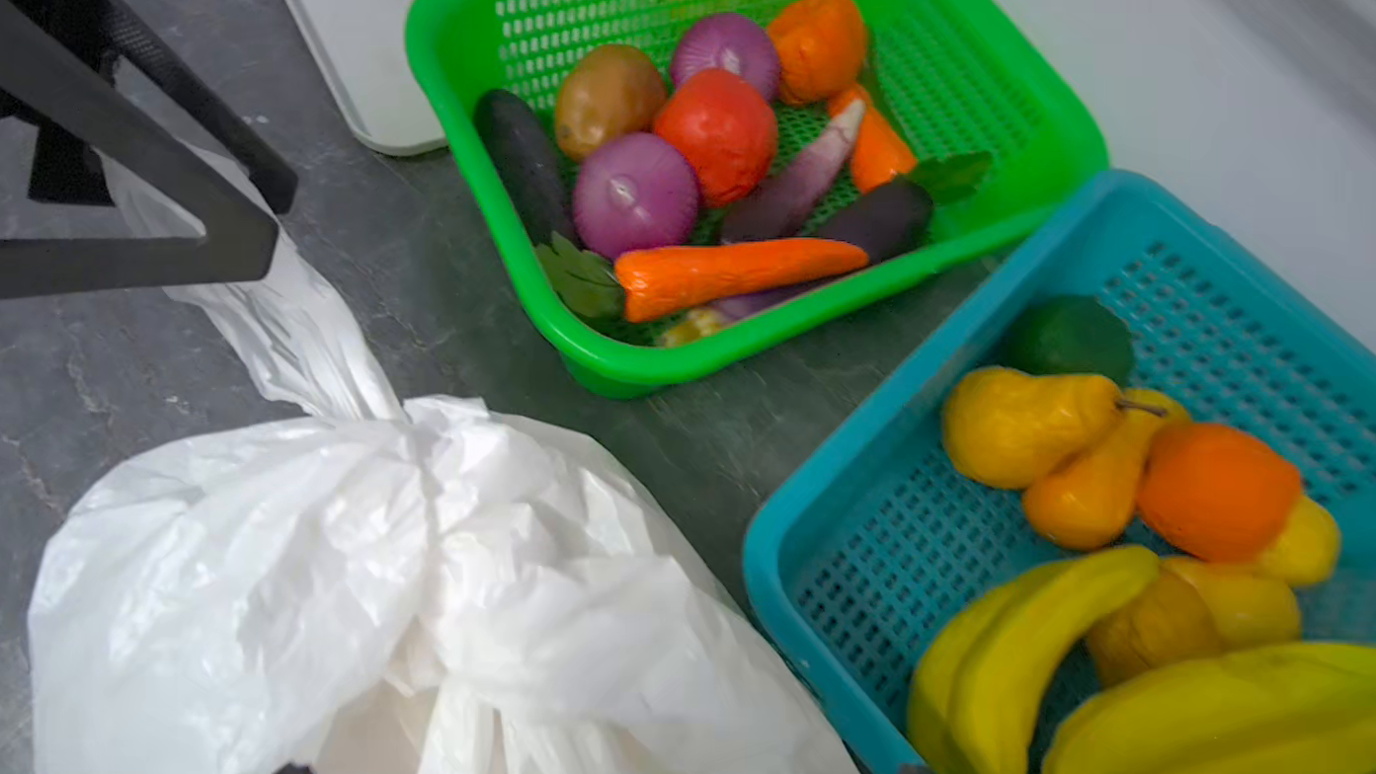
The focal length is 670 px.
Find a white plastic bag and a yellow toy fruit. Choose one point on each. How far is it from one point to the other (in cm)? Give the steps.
White plastic bag: at (394, 592), depth ≈ 15.9 cm
Yellow toy fruit: at (1251, 601), depth ≈ 33.9 cm
Difference across the image ≈ 38.4 cm
Depth difference = 33.9 - 15.9 = 18.0 cm
Distance = √(difference across the image² + depth difference²) = √(38.4² + 18.0²) = 42.4 cm
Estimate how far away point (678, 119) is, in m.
0.398
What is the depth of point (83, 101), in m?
0.139
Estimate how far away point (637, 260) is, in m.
0.364
